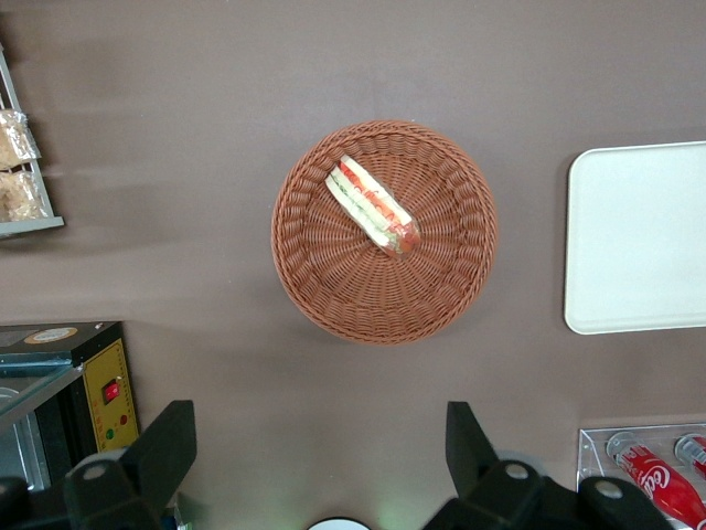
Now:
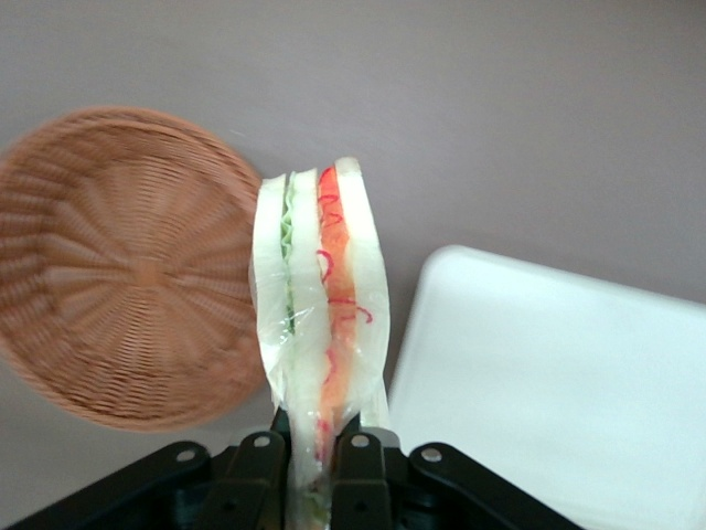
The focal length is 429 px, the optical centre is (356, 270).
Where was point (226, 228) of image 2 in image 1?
[426, 187]
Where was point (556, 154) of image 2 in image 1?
[647, 58]
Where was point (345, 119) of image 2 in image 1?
[487, 85]
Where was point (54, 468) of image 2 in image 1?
[343, 394]
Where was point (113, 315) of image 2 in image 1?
[362, 273]
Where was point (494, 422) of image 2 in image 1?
[647, 268]
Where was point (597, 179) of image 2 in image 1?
[683, 65]
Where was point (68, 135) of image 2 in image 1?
[320, 155]
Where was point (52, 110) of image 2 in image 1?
[285, 146]
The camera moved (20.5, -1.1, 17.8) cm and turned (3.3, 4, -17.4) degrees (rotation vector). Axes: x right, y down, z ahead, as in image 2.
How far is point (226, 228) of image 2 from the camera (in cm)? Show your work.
Match in image 1: (426, 187)
Lens distortion: small
With the camera's turn undone = (426, 187) rotated by (-3.3, -4, 17.4) degrees = (413, 232)
Shift in x = 413 - 226 = 187 px
Pixels from centre = 413 - 356 = 57 px
Depth = (focal length * move right - pixels from centre * move ahead) / shift = (429 * 20.5 - 57 * 17.8) / 187 = (8794.5 - 1014.6) / 187 = 7779.9 / 187 = 41.6 cm
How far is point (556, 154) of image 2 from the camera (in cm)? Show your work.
Match in image 1: (647, 58)
Lens distortion: small
With the camera's turn undone = (647, 58) rotated by (-3.3, -4, 17.4) degrees = (643, 181)
Shift in x = 643 - 556 = 87 px
Pixels from centre = 643 - 356 = 287 px
Depth = (focal length * move right - pixels from centre * move ahead) / shift = (429 * 20.5 - 287 * 17.8) / 87 = (8794.5 - 5108.6) / 87 = 3685.9 / 87 = 42.4 cm
